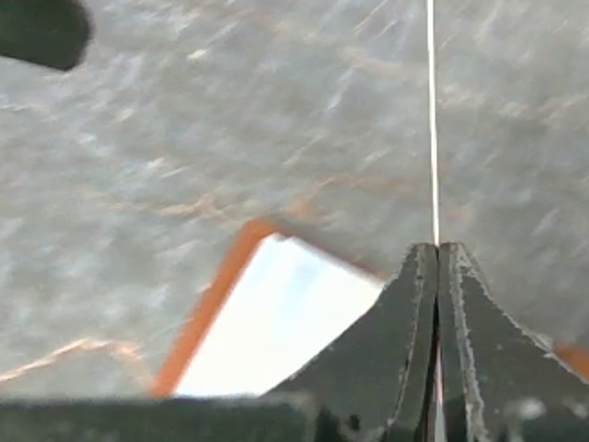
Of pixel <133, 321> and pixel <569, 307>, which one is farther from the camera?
pixel <133, 321>
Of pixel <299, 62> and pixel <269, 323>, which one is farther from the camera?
pixel <299, 62>
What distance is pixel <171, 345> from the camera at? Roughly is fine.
approx. 13 inches
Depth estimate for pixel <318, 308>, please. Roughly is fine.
approx. 11 inches
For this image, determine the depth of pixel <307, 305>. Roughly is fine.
approx. 11 inches
